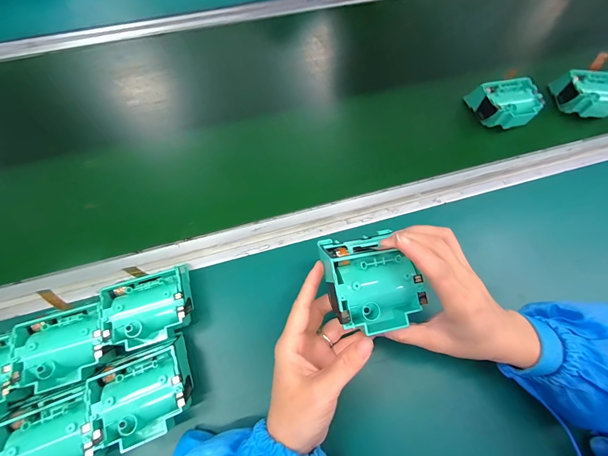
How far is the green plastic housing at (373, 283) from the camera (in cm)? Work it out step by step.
Edge pixels: (364, 236), (385, 332)
Physical size ~ 8.2 cm
Apparent size = sqrt((385 - 364)**2 + (332 - 236)**2) = 98 px
Focal length ~ 300 px
Distance from the camera = focal length * physical size / apparent size = 300 * 8.2 / 98 = 25.1 cm
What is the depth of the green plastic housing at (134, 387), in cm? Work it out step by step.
Edge pixels: (181, 333), (95, 455)
Physical size ~ 13.4 cm
Apparent size = sqrt((181 - 95)**2 + (455 - 333)**2) = 149 px
Distance from the camera = focal length * physical size / apparent size = 300 * 13.4 / 149 = 27.0 cm
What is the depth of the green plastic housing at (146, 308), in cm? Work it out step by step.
Edge pixels: (100, 323), (191, 297)
Physical size ~ 9.6 cm
Apparent size = sqrt((191 - 100)**2 + (323 - 297)**2) = 95 px
Distance from the camera = focal length * physical size / apparent size = 300 * 9.6 / 95 = 30.3 cm
